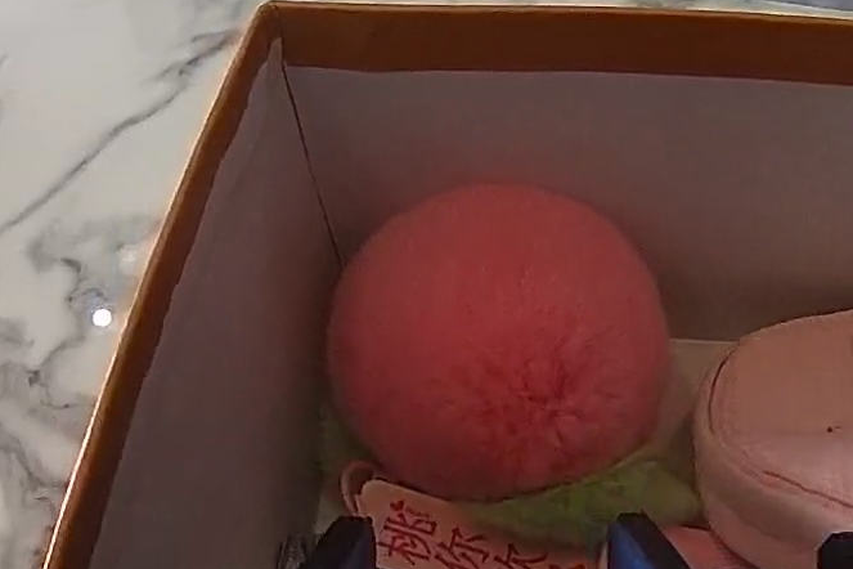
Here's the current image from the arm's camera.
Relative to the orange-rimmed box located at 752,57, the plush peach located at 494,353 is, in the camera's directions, 5.2 centimetres to the left, 6.0 centimetres down and 1.1 centimetres forward.
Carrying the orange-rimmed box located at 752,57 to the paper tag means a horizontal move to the left in the frame.
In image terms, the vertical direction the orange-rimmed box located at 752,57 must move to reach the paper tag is down.
